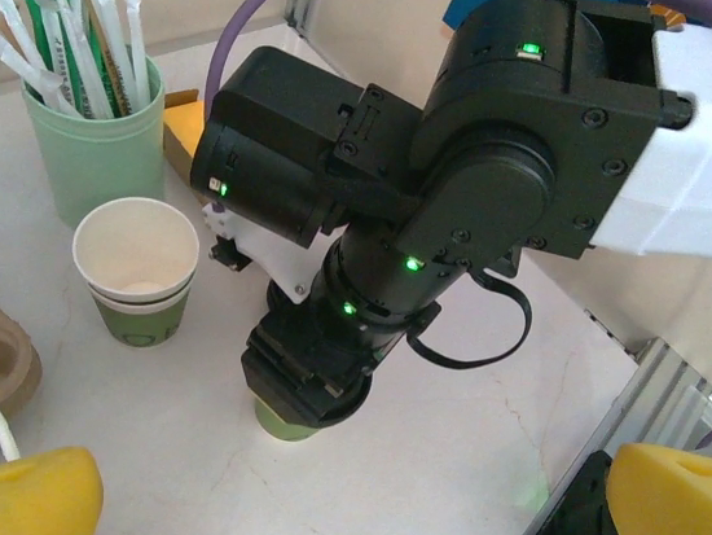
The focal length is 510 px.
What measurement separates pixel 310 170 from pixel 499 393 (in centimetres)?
42.5

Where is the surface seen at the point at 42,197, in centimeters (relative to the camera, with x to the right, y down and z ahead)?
(-31.8, -7.1, 50.7)

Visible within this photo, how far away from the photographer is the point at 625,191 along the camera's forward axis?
0.510 ft

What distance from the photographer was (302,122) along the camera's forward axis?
0.188m

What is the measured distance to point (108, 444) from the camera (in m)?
0.405

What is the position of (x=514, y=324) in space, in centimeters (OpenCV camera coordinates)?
(18.9, 6.8, 60.8)

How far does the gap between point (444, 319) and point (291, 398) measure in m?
0.315

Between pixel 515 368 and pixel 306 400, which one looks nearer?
pixel 306 400

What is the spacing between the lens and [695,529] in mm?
72

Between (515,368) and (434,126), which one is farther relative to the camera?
(515,368)

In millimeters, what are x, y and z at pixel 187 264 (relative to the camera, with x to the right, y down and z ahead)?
(-134, -2, 401)

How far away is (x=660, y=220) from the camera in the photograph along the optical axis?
0.161 metres

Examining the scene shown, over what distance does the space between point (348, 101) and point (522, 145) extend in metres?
0.082

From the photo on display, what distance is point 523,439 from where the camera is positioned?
0.527m

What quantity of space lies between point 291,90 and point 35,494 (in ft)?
0.525

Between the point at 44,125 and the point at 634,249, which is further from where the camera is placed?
the point at 44,125

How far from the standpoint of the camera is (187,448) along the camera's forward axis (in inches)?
16.60

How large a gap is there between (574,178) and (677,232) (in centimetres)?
4.1

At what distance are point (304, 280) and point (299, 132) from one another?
11.9 cm

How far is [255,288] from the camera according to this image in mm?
526

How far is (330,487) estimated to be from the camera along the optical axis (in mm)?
441

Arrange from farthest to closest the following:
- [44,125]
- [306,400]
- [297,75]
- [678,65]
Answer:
[44,125], [306,400], [297,75], [678,65]

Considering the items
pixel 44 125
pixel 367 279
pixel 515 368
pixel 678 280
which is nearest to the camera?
pixel 367 279
